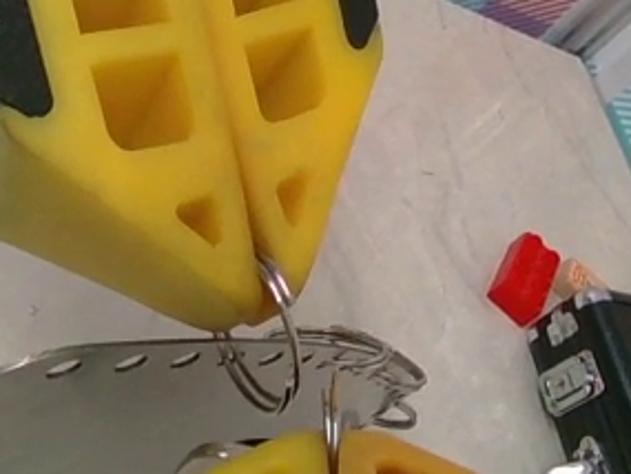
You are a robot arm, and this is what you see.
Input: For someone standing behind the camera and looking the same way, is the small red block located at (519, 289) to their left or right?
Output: right
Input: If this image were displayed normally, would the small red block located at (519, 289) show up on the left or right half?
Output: right
